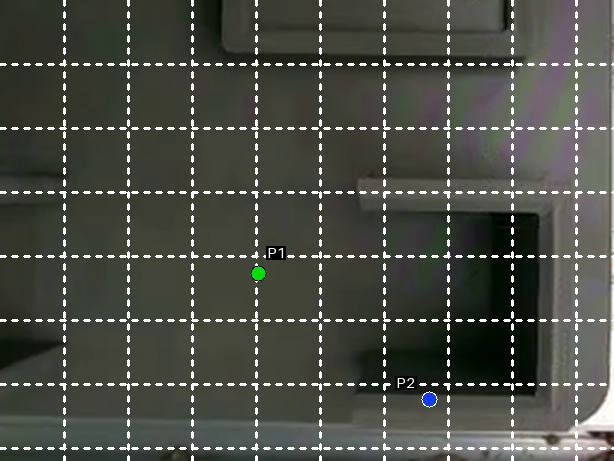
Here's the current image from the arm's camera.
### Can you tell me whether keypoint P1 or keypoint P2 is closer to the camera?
keypoint P2

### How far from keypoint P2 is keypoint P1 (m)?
0.052

